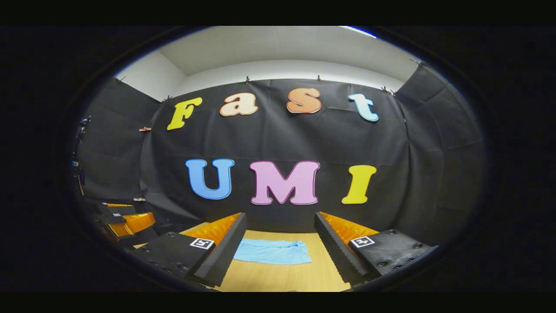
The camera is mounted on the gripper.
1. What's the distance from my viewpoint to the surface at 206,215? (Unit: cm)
80.1
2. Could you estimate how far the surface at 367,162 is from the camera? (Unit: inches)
25.8
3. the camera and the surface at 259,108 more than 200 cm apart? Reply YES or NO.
NO.
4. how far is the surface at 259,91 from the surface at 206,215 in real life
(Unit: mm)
1046
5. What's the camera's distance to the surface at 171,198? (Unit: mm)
678
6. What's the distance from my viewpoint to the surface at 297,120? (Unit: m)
0.681
